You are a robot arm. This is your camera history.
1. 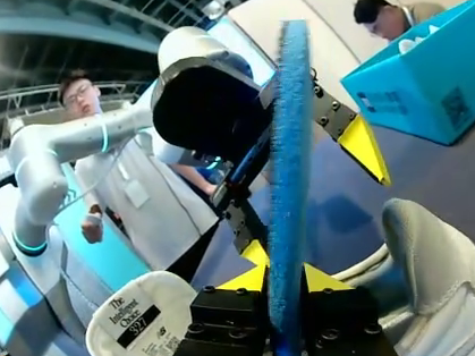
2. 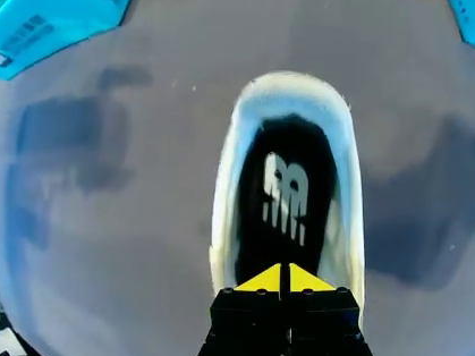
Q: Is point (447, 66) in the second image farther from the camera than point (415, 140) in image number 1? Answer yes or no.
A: no
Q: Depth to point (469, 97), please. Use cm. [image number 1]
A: 19.2 centimeters
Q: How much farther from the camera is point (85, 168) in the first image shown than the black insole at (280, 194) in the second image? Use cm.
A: 70.3 centimeters
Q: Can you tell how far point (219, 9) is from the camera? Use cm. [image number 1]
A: 449.5 centimeters
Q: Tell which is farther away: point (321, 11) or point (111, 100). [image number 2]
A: point (111, 100)
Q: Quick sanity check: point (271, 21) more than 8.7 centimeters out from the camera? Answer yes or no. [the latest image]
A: yes
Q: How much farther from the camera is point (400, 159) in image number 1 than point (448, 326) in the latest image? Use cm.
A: 14.5 centimeters
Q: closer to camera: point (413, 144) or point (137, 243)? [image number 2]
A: point (413, 144)
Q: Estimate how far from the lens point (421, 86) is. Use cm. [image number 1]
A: 21.0 centimeters
